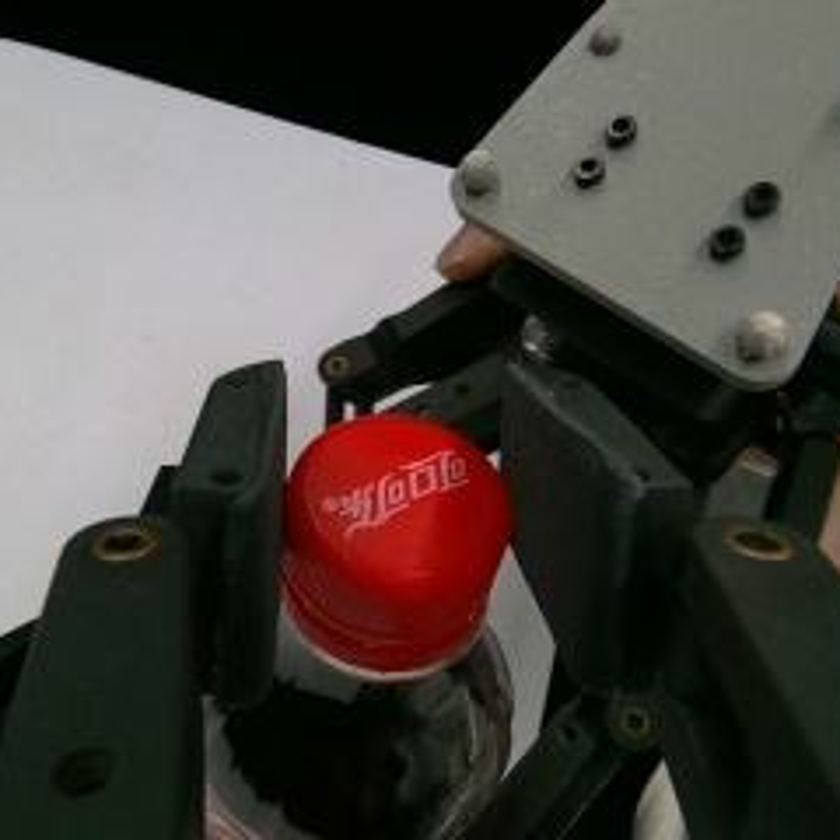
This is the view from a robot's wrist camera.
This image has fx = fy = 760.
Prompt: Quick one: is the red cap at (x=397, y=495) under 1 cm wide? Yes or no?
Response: No

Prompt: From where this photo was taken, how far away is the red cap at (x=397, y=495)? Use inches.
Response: 3.9 in

